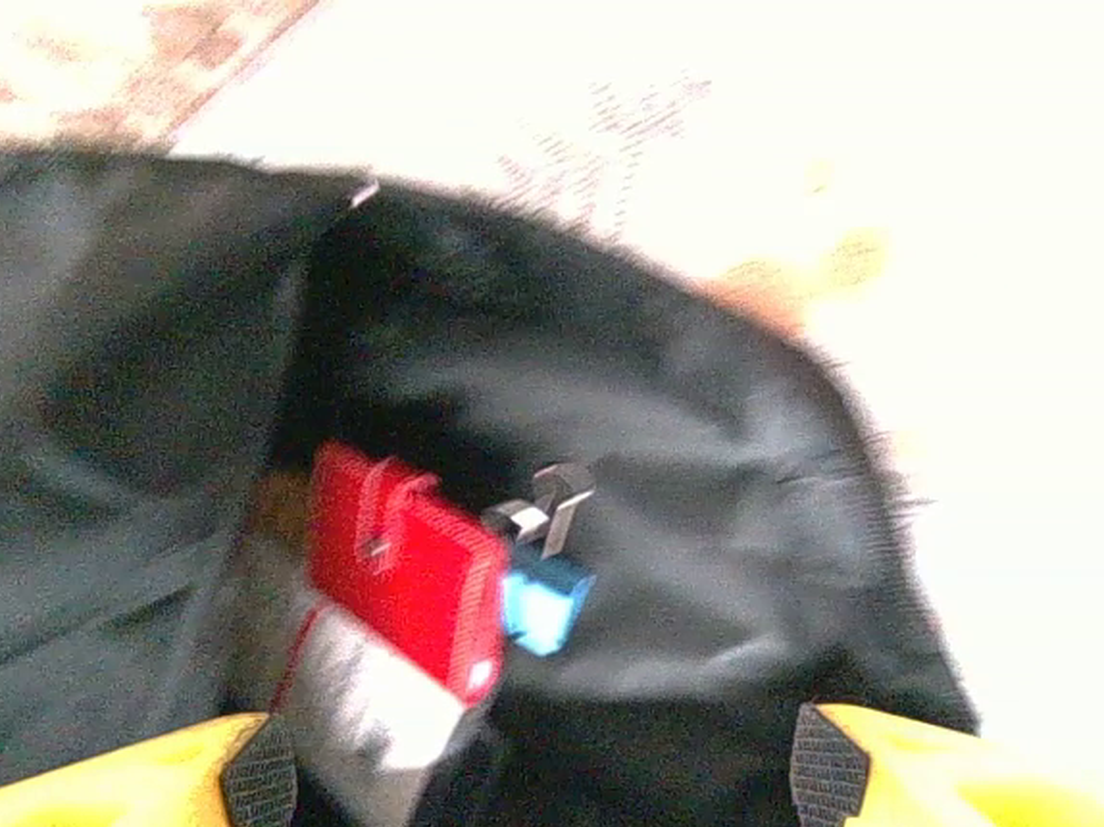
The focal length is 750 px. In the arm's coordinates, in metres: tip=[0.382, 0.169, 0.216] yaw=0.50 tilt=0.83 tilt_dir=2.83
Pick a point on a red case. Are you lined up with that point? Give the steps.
Red case: at (401, 558)
Going straight down, the gripper lands at: (865, 628)
Offset right in the picture ≈ -0.166 m
Offset up in the picture ≈ 0.023 m
Picture right, in the arm's axes = (cos(yaw), sin(yaw)) = (cos(0.50), sin(0.50)) = (0.878, 0.479)
Picture up, in the arm's axes = (-sin(yaw), cos(yaw)) = (-0.479, 0.878)
Move = offset right × picture right + offset up × picture up = -0.166 × (0.878, 0.479) + 0.023 × (-0.479, 0.878) = (-0.157, -0.059) m
Goal = tip + move = (0.382, 0.169) + (-0.157, -0.059) = (0.225, 0.110) m
Length of the move = √((-0.157)² + (-0.059)²) = 0.168 m
Lined up (within 0.02 m)? 0.168 ≥ 0.02, so no
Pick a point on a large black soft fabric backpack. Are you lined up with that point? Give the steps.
Large black soft fabric backpack: at (145, 331)
Going straight down, the gripper lands at: (865, 628)
Offset right in the picture ≈ -0.131 m
Offset up in the picture ≈ 0.082 m
Picture right, in the arm's axes = (cos(yaw), sin(yaw)) = (cos(0.50), sin(0.50)) = (0.878, 0.479)
Picture up, in the arm's axes = (-sin(yaw), cos(yaw)) = (-0.479, 0.878)
Move = offset right × picture right + offset up × picture up = -0.131 × (0.878, 0.479) + 0.082 × (-0.479, 0.878) = (-0.154, 0.009) m
Goal = tip + move = (0.382, 0.169) + (-0.154, 0.009) = (0.228, 0.178) m
Length of the move = √((-0.154)² + 0.009²) = 0.154 m
Lined up (within 0.02 m)? 0.154 ≥ 0.02, so no
